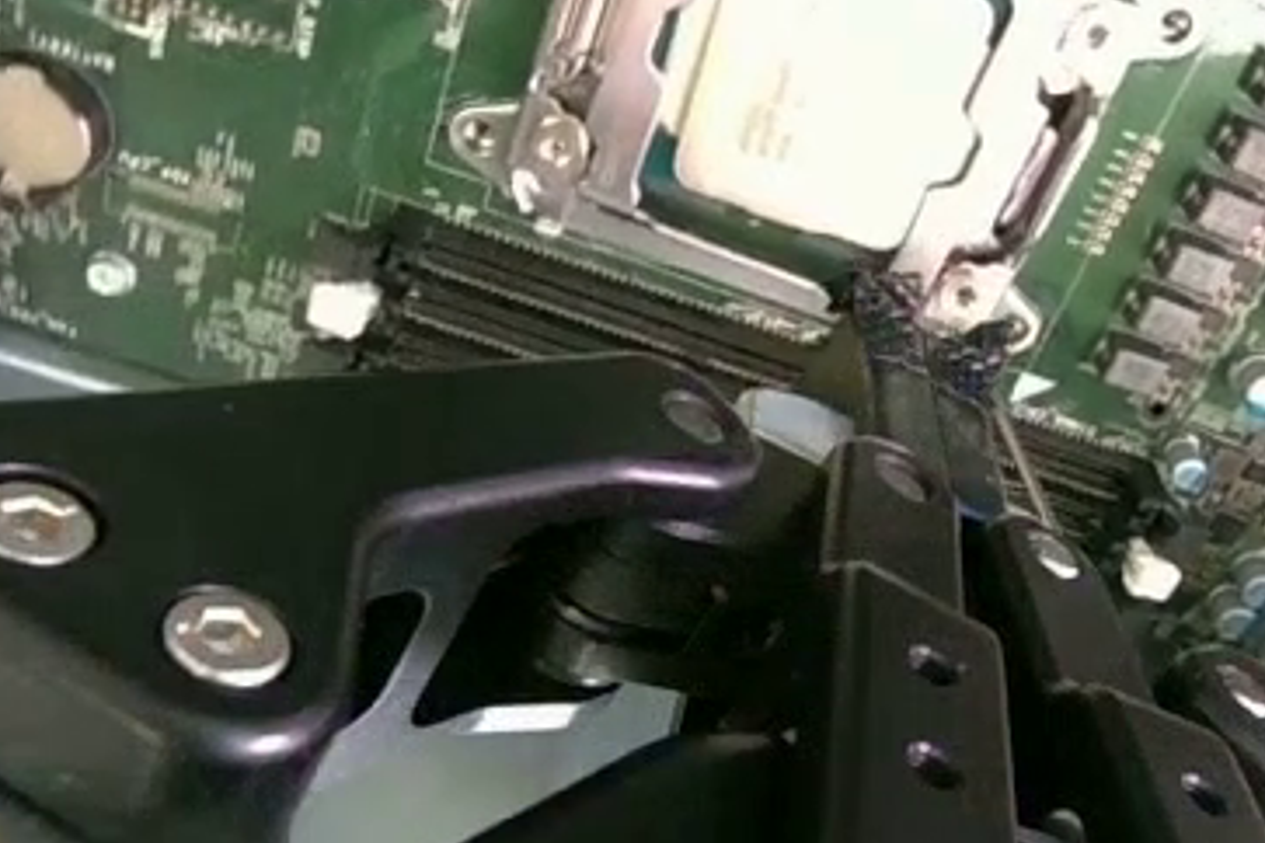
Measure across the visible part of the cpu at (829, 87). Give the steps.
Actual size: about 4.3 cm
Endpoints: (704, 39), (971, 142)
Size in the image = sqrt((971 - 704)^2 + (142 - 39)^2) = 286 px
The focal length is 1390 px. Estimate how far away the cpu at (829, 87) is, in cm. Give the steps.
Distance from the camera = focal length * actual size / size in the image = 1390 * 4.3 / 286 = 20.9 cm
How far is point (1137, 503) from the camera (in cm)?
24.8
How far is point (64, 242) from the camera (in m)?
0.23
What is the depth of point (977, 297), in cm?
22.8
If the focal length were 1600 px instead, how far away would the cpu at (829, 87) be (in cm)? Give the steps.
Distance from the camera = focal length * actual size / size in the image = 1600 * 4.3 / 286 = 24.1 cm
